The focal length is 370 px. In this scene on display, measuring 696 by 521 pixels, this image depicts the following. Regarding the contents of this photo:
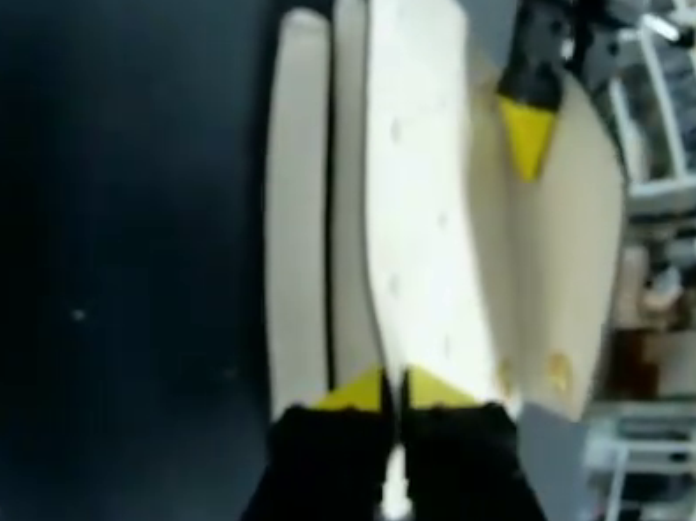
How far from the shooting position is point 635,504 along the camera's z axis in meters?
2.355

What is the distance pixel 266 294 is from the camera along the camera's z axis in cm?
13.5

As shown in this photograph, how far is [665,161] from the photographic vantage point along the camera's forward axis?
1873 mm

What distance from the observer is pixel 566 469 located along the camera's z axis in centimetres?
38.9

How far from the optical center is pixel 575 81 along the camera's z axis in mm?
121

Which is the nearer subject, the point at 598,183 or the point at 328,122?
the point at 598,183

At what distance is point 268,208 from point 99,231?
0.063m

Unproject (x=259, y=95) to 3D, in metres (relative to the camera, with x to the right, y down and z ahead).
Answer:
(-0.036, -0.064, 0.135)

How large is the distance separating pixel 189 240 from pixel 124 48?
2.83 inches

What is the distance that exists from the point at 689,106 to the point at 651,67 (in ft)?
1.292

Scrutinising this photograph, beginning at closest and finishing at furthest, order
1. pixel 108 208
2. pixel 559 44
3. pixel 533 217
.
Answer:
pixel 108 208, pixel 559 44, pixel 533 217

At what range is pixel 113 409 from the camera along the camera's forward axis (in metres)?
0.093

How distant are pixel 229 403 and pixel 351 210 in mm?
87

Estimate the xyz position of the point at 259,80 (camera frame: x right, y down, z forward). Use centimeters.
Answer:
(-3.7, -7.1, 13.5)

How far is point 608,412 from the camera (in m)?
2.615

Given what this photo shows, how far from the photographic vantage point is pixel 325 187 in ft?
0.488

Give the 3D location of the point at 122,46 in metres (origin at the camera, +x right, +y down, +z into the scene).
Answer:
(-0.081, -0.070, 0.097)

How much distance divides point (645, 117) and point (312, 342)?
2997mm

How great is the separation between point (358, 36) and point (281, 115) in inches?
2.24

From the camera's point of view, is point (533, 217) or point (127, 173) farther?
point (533, 217)

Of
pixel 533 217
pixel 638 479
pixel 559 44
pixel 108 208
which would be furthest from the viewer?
pixel 638 479

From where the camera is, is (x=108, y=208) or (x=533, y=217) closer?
(x=108, y=208)

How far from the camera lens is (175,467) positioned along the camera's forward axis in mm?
103
